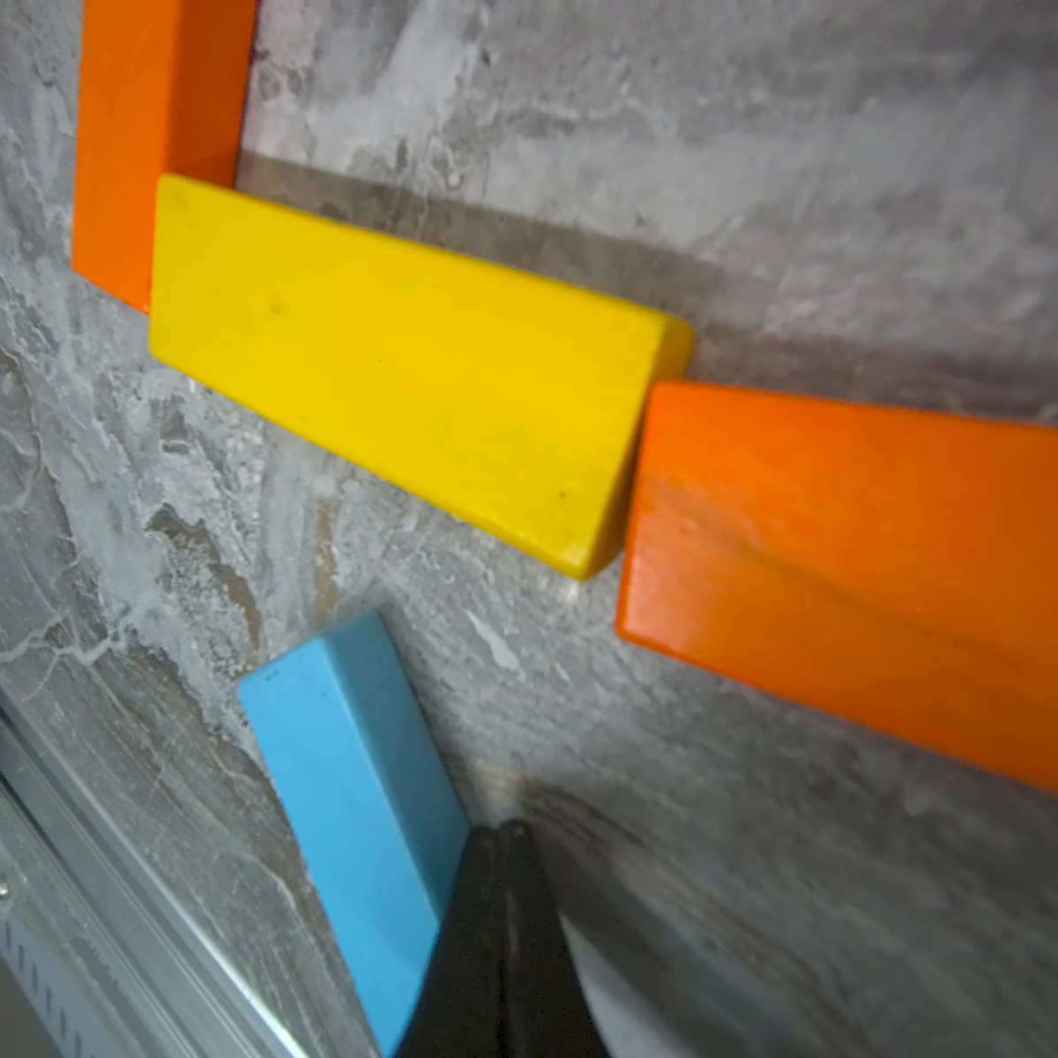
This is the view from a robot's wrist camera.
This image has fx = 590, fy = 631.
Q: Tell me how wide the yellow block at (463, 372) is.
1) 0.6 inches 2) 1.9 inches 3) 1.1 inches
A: 3) 1.1 inches
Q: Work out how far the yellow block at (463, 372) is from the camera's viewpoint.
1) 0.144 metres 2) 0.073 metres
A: 2) 0.073 metres
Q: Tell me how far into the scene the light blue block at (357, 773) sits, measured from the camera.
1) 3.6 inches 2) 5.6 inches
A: 1) 3.6 inches
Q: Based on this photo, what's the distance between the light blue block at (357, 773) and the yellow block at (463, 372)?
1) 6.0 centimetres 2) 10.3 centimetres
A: 1) 6.0 centimetres
